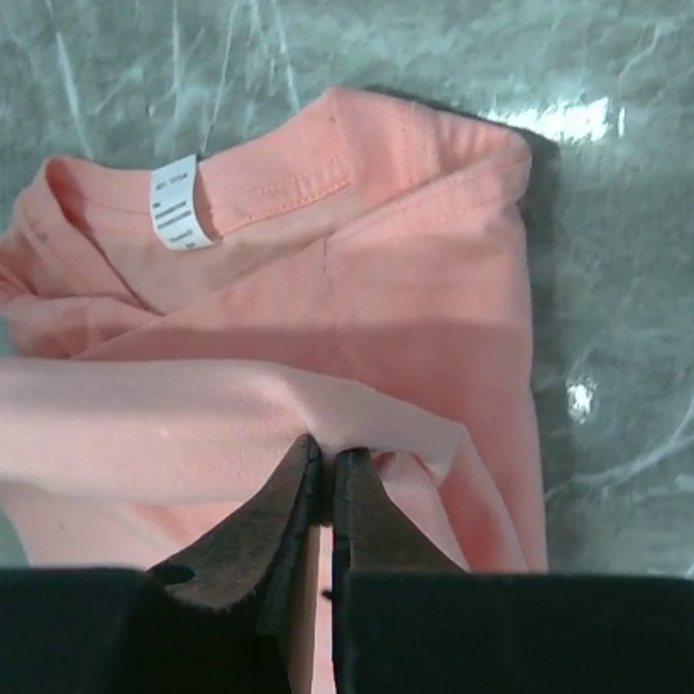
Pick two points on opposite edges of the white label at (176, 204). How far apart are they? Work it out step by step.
Actual span ≈ 3.2 cm
Endpoints: (169, 164), (185, 248)
Apparent span = sqrt((185 - 169)^2 + (248 - 164)^2) = 86 px
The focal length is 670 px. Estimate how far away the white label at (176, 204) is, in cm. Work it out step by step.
Depth = focal length * actual span / apparent span = 670 * 3.2 / 86 = 24.9 cm
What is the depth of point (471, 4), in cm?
18.2
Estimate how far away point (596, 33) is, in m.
0.169
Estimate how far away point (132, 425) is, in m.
0.183
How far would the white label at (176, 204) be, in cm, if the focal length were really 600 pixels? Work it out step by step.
Depth = focal length * actual span / apparent span = 600 * 3.2 / 86 = 22.3 cm
